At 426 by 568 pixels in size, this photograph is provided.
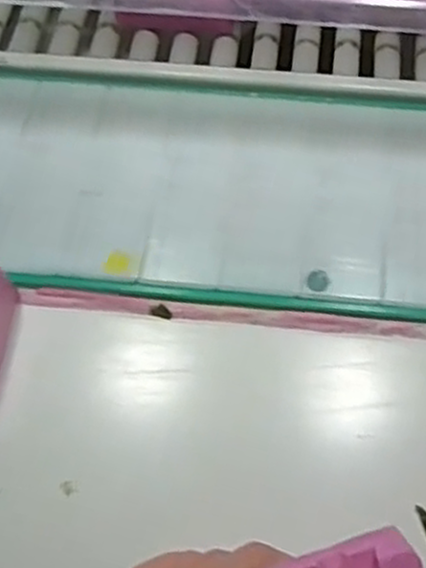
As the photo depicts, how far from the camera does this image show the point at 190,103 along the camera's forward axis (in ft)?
1.33

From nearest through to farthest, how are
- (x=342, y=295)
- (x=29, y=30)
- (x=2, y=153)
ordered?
1. (x=342, y=295)
2. (x=2, y=153)
3. (x=29, y=30)

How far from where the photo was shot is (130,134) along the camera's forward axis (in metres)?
0.40

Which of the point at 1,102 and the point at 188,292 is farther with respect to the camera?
the point at 1,102

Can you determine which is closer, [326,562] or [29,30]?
[326,562]

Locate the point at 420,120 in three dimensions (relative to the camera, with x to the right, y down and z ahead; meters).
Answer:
(0.110, -0.087, 0.391)

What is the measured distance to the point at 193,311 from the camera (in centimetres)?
36.5

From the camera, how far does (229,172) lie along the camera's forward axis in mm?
386

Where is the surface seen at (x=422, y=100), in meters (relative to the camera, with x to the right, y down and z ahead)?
(0.114, -0.100, 0.400)

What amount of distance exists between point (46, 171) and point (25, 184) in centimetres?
1.2

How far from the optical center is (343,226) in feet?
1.21

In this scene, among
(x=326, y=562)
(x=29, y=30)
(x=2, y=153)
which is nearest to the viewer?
(x=326, y=562)

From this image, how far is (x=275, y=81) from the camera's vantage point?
0.42 metres

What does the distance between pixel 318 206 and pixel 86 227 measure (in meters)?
0.11

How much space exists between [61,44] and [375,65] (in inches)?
7.16

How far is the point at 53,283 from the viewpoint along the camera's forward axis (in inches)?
14.67

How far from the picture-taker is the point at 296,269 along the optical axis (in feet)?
1.18

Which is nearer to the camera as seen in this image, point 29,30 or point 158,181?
point 158,181

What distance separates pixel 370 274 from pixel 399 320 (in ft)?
0.08

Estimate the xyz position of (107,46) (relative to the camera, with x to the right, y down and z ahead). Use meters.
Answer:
(-0.061, -0.138, 0.439)

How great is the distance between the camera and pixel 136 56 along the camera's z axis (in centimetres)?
43.6

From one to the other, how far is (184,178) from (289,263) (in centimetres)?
7.1

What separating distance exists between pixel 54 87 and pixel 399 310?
221 millimetres
